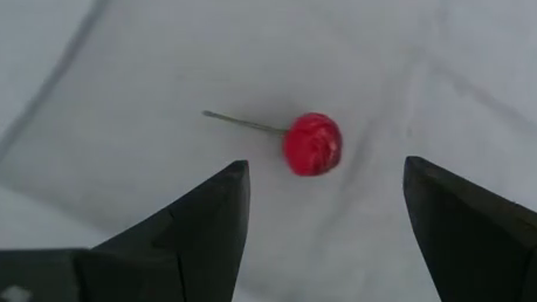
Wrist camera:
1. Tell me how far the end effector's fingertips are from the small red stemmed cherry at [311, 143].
2.8cm
